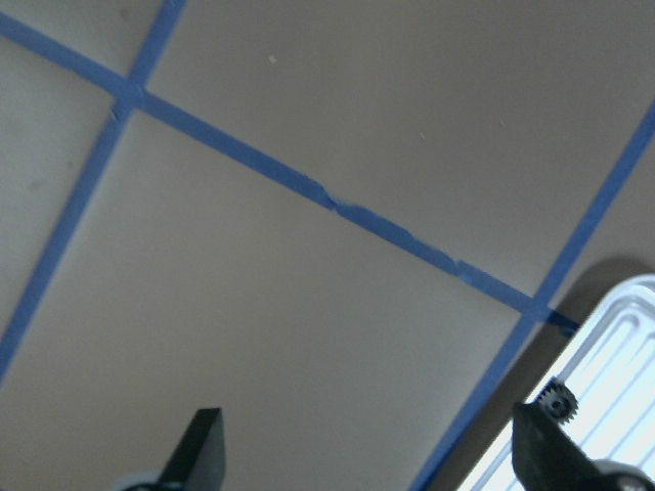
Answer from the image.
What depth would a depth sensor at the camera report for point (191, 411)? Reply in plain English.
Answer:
From the lens, point (191, 411) is about 0.273 m away.
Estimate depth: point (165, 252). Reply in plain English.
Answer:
Point (165, 252) has a depth from the camera of 0.254 m.
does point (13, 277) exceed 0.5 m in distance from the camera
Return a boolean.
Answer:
false
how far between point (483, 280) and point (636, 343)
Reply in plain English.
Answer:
From point (483, 280) to point (636, 343) it is 0.096 m.
